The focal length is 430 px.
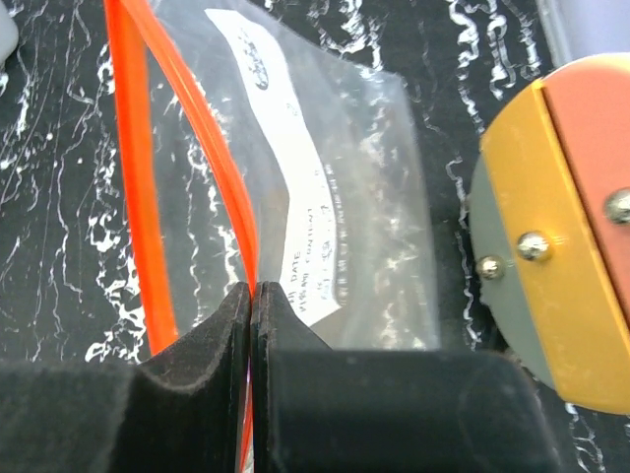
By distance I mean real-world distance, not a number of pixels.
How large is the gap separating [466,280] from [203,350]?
15.84 inches

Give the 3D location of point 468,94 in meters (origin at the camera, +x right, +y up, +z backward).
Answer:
(0.177, 0.166, -0.516)

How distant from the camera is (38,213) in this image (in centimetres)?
42.4

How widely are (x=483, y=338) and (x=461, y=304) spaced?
1.48 inches

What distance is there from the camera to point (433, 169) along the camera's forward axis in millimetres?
482

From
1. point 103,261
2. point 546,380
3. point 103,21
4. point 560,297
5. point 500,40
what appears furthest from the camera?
point 500,40

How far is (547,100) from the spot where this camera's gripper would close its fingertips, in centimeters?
26.7

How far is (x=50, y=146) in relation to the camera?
448 millimetres

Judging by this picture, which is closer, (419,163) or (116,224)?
(116,224)

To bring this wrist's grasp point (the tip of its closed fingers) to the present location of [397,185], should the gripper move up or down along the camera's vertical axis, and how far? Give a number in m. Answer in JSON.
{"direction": "up", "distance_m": 0.073}

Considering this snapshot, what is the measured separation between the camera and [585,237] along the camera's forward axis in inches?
11.04

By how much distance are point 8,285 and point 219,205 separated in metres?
0.226

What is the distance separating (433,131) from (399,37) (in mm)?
133

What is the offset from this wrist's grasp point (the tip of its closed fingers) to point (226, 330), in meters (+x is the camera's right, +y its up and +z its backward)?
(0.001, -0.003, 0.050)

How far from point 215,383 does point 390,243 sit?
39.3 centimetres

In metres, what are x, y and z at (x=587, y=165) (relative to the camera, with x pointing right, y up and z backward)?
(0.167, 0.044, -0.278)

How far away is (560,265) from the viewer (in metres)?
0.304

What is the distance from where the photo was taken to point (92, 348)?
0.391 metres

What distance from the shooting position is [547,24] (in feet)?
1.833

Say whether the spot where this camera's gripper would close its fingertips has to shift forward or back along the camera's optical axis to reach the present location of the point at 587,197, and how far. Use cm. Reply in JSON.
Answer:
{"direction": "forward", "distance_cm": 13.2}

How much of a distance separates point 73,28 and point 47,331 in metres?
0.365

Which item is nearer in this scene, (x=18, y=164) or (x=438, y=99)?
(x=18, y=164)

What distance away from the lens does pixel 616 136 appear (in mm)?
258

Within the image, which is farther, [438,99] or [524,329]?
[438,99]

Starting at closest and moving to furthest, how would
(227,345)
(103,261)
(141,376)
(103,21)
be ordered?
(141,376), (227,345), (103,261), (103,21)

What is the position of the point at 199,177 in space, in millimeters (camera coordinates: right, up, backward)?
(-126, 63, -453)

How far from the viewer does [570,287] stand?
297 mm
